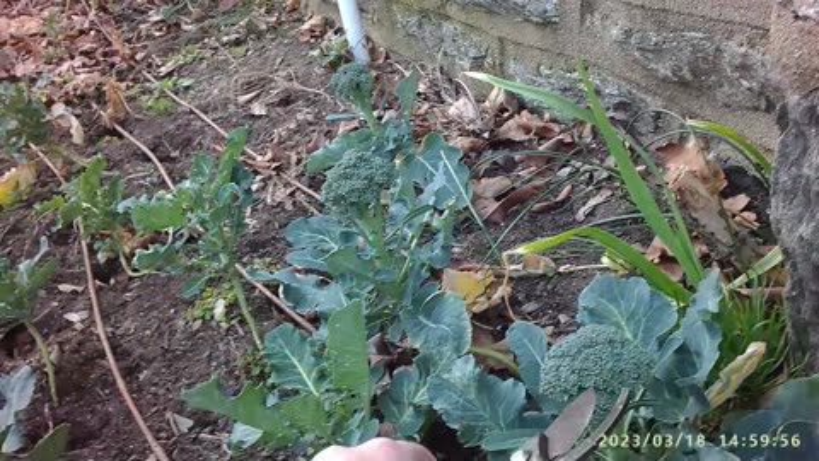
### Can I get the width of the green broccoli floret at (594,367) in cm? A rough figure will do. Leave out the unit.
11

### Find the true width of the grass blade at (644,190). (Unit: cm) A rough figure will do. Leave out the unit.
2

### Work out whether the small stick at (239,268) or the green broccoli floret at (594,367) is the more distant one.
small stick

